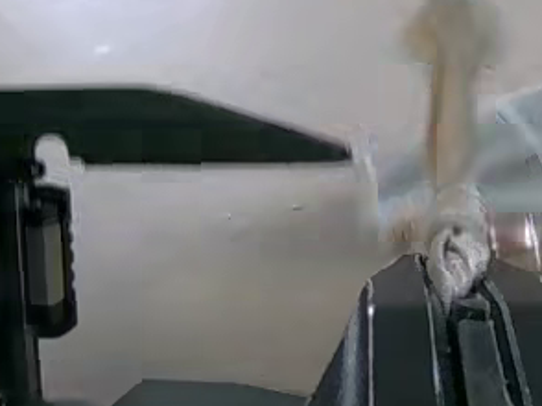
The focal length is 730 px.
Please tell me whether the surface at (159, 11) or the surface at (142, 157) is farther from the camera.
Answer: The surface at (159, 11).
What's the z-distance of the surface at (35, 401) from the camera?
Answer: ~15.9 cm.
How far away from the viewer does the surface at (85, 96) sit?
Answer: ~15.0 cm.
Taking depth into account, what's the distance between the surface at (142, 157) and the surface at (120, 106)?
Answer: ~1.1 cm.
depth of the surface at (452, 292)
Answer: ~7.6 cm.
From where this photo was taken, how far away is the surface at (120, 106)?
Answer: ~15.0 cm.
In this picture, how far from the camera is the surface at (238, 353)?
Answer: ~18.6 cm.
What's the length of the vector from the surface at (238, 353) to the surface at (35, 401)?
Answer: ~4.9 cm.
